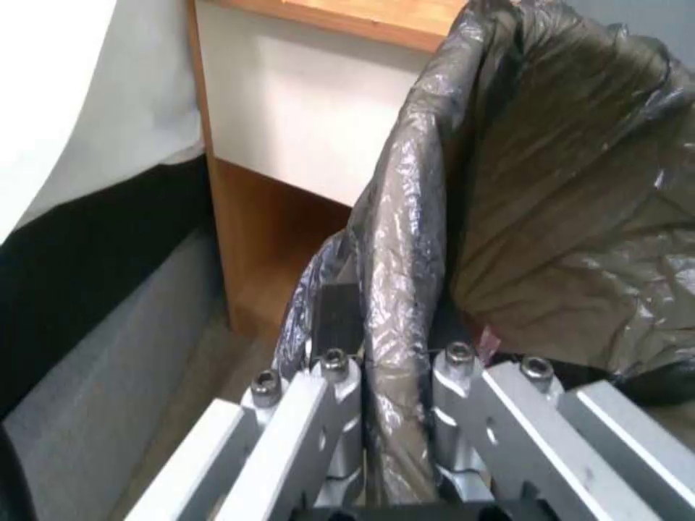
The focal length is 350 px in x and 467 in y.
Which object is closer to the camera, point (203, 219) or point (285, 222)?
point (203, 219)

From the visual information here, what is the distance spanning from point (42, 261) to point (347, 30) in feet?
1.079

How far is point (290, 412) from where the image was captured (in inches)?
3.17

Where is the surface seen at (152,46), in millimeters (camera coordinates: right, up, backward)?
(-195, 163, -350)

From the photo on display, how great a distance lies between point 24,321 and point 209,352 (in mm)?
272

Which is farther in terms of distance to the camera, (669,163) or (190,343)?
(190,343)

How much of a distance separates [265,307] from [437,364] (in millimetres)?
507

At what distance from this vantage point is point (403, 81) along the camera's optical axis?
0.328m

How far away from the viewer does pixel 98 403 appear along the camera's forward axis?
41.1 centimetres

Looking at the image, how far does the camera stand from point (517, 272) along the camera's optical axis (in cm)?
21.1

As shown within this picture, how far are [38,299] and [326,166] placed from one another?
0.996ft

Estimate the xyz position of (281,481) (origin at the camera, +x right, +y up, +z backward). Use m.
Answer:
(-0.012, -0.031, -0.067)

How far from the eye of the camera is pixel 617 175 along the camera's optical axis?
18.3 centimetres

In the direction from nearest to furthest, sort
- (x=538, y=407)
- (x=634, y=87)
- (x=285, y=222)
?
(x=538, y=407) → (x=634, y=87) → (x=285, y=222)

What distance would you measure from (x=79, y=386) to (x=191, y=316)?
17.7 cm

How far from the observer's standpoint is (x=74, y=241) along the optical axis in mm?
351

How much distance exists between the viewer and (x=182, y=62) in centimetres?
39.0

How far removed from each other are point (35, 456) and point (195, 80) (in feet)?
1.122

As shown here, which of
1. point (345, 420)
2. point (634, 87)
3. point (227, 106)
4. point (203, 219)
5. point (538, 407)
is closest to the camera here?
point (538, 407)

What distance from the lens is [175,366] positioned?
1.764 ft

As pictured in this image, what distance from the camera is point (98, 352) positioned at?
1.325ft

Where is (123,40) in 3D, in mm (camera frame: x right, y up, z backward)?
(-204, 153, -319)
